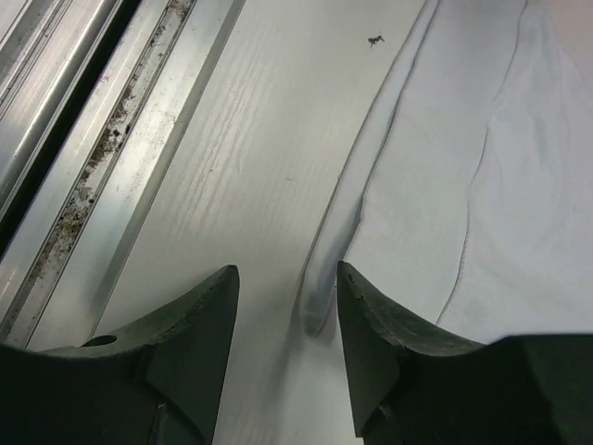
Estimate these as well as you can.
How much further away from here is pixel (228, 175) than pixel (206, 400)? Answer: 0.046 metres
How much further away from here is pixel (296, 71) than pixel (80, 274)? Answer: 0.041 metres
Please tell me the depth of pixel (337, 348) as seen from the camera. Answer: 0.165 metres
